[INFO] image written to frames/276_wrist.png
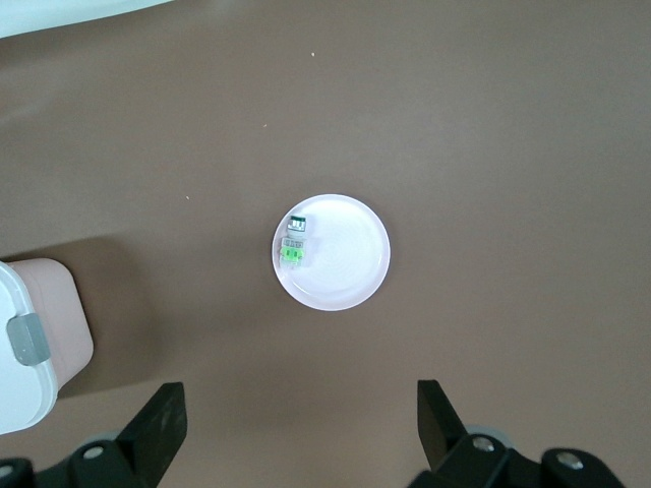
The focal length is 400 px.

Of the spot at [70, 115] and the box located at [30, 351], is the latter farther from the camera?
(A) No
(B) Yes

(A) No

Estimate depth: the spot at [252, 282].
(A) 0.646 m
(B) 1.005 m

(A) 0.646 m

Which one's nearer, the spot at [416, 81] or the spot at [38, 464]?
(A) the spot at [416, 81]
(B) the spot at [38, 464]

(A) the spot at [416, 81]

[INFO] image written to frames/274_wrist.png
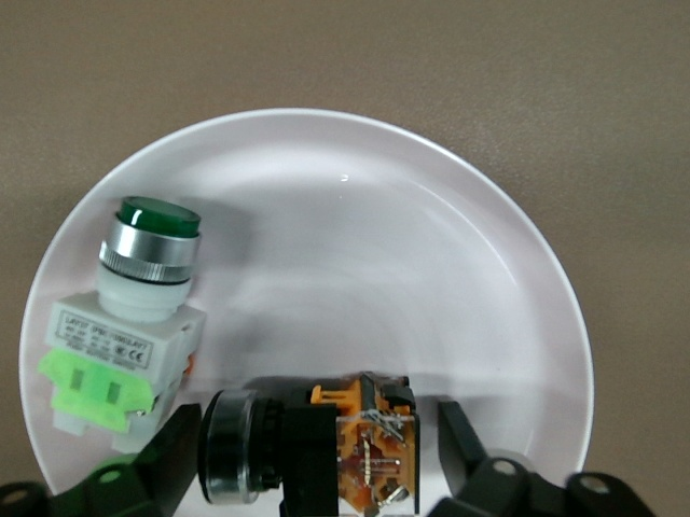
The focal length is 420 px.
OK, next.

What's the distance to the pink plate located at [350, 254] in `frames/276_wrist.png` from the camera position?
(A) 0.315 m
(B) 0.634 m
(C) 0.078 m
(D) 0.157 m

(B) 0.634 m

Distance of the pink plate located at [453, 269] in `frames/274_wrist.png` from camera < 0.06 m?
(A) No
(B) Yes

(A) No

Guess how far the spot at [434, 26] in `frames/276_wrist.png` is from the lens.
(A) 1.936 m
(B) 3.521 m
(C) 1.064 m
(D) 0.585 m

(D) 0.585 m

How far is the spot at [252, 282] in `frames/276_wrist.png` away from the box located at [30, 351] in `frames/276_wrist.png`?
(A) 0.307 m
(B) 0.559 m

(A) 0.307 m

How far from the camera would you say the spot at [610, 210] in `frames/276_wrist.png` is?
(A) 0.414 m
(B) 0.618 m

(B) 0.618 m

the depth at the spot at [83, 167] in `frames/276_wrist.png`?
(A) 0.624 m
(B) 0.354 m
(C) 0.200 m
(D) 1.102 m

(A) 0.624 m

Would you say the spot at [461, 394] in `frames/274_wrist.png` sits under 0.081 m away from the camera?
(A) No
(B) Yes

(A) No

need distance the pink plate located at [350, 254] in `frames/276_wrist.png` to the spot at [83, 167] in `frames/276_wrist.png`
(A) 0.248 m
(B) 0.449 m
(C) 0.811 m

(B) 0.449 m

